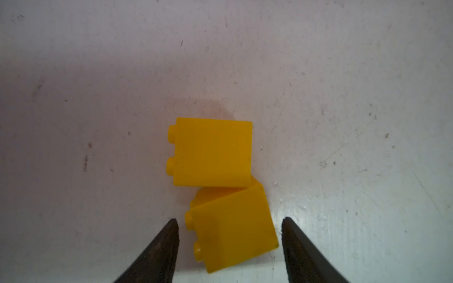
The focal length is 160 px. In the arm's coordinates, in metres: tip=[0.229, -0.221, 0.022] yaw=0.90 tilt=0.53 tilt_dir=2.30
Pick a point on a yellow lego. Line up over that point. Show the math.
Yellow lego: at (211, 161)
Going straight down, the gripper lands at: (226, 230)
Offset right in the image ≈ -0.009 m
Offset up in the image ≈ 0.039 m
Image right, in the arm's axes = (cos(yaw), sin(yaw)) = (cos(0.90), sin(0.90)) = (0.622, 0.783)
Image up, in the arm's axes = (-sin(yaw), cos(yaw)) = (-0.783, 0.622)
Move = offset right × image right + offset up × image up = -0.009 × (0.622, 0.783) + 0.039 × (-0.783, 0.622) = (-0.036, 0.017) m
Target = tip + move = (0.229, -0.221) + (-0.036, 0.017) = (0.193, -0.204) m
Length of the move = √((-0.036)² + 0.017²) = 0.040 m
Lined up to begin with (within 0.02 m)? 0.040 ≥ 0.02, so no
